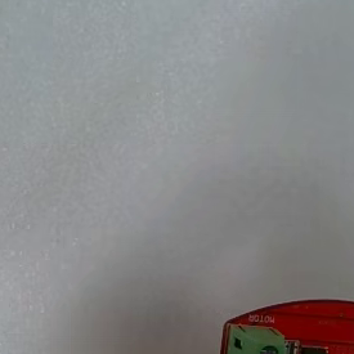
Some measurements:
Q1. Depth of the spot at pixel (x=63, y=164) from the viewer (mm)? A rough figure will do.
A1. 133 mm

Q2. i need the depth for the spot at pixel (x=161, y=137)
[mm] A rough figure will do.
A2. 137 mm

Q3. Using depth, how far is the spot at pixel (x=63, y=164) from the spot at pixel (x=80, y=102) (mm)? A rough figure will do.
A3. 17 mm

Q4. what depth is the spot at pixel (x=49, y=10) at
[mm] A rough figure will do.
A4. 130 mm

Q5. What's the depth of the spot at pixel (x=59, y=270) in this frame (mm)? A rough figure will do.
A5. 134 mm

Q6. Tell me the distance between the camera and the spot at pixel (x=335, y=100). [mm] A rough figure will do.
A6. 145 mm

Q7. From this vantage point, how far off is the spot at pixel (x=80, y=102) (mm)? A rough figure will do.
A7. 133 mm

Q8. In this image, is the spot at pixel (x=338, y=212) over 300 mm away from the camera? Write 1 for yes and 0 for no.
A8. 0

